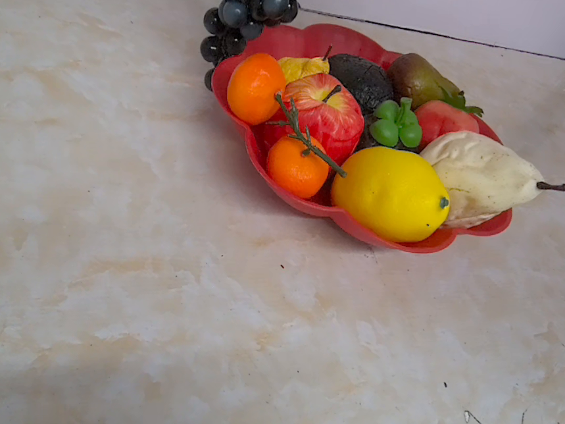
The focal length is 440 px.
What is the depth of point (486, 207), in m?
0.30
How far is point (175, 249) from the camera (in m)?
0.29
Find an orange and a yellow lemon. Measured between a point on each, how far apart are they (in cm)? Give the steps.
Orange: pixel (255, 84), depth: about 29.3 cm
Yellow lemon: pixel (391, 191), depth: about 28.1 cm
Offset in the image plane: about 11.0 cm
Depth offset = 29.3 - 28.1 = 1.2 cm
Total distance = sqrt(offset in the image plane^2 + depth offset^2) = sqrt(11.0^2 + 1.2^2) = 11.1 cm
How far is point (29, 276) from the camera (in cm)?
25.9
